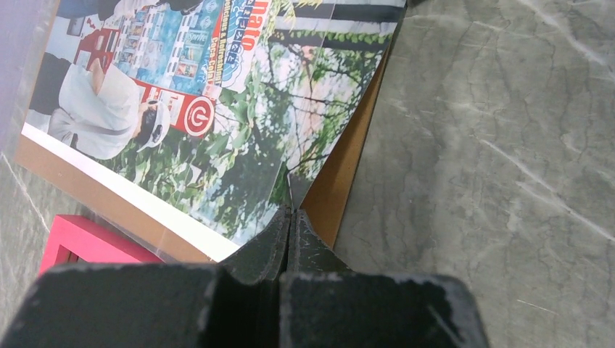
Question: Which side would I find the plain brown backing board at (323, 204) on relative to my fingers, left or right?
Answer: right

Question: what's the forward distance to the plain brown backing board at (323, 204) from the fingertips along the approach axis
A rough figure will do.
Answer: ~1cm

